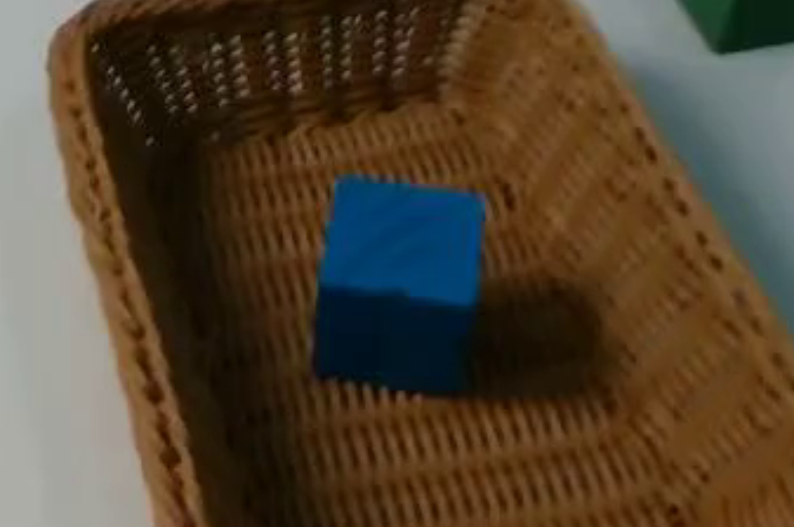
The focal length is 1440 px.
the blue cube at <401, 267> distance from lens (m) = 0.463
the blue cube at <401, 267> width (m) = 0.050
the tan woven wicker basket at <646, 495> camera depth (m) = 0.470
